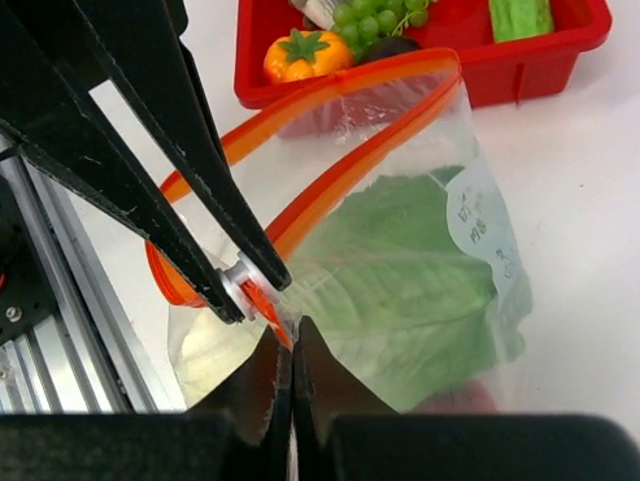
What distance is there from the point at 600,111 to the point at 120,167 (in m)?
0.449

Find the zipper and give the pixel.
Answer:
(360, 159)

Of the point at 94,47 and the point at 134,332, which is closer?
the point at 94,47

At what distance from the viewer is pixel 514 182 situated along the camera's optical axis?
426mm

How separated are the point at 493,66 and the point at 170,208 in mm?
358

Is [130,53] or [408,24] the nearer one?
[130,53]

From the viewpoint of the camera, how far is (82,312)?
454 mm

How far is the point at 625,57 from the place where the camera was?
45.9 centimetres

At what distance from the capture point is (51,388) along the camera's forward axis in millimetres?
423

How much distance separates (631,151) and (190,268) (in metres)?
0.420

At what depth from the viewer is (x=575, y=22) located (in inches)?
16.42

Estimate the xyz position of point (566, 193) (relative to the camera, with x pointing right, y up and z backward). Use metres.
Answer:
(0.196, 0.037, -0.413)

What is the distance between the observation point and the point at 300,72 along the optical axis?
17.14 inches

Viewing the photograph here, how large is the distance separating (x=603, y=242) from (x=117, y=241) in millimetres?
418

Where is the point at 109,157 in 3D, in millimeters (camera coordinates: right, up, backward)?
(-41, 16, -98)

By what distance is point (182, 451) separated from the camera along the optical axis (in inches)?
1.26

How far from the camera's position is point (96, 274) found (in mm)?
469

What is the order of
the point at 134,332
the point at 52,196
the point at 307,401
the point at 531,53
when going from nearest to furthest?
the point at 307,401, the point at 531,53, the point at 134,332, the point at 52,196
